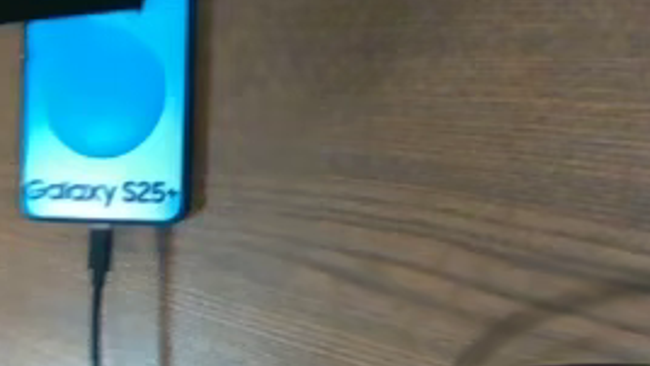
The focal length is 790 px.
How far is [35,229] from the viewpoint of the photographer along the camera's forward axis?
38.1cm

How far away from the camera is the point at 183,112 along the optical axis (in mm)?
322

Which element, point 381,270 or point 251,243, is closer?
point 381,270

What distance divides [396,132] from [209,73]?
0.088 metres

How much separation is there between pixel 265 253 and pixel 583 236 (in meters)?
0.113

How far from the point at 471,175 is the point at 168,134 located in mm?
125

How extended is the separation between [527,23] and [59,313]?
245 millimetres

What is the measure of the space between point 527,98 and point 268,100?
9.7 centimetres

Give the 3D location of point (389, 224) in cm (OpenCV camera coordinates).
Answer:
(2.1, 1.5, 28.2)

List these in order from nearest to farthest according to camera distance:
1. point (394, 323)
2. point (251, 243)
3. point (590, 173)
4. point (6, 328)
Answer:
point (590, 173)
point (394, 323)
point (251, 243)
point (6, 328)

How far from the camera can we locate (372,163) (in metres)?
0.287

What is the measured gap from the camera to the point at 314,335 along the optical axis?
0.295 metres

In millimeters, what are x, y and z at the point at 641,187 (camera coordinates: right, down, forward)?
(87, 2, 244)

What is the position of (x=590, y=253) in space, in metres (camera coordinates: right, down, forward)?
(0.075, 0.021, 0.250)

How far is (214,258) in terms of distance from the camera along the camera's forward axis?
32.1 cm

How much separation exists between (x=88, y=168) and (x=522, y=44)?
0.181 meters

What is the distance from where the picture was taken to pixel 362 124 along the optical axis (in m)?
0.290

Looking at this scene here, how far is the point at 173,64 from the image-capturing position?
324mm

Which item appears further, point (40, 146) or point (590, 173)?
point (40, 146)

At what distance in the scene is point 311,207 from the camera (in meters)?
0.299

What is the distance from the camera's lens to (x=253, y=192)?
31.3cm

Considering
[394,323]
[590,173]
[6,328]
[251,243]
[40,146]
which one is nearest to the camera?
[590,173]

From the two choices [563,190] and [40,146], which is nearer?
[563,190]
